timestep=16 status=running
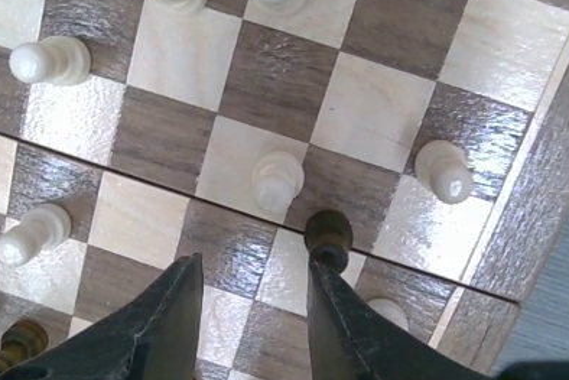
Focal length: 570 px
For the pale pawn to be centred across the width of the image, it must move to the right.
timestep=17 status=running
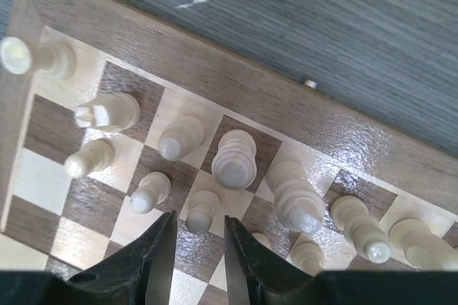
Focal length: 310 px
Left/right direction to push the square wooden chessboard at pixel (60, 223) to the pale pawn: right.
